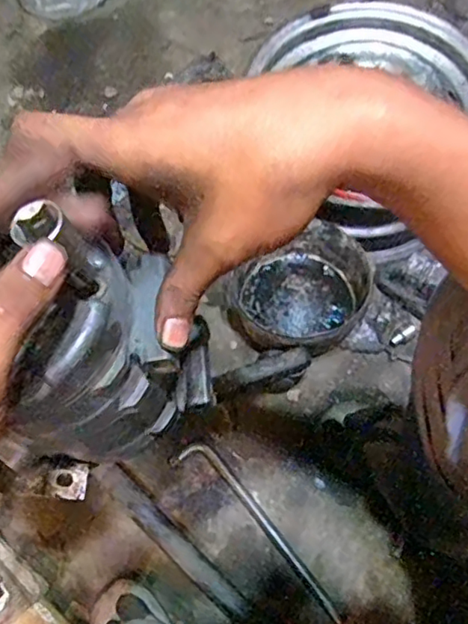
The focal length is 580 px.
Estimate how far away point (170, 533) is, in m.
0.70
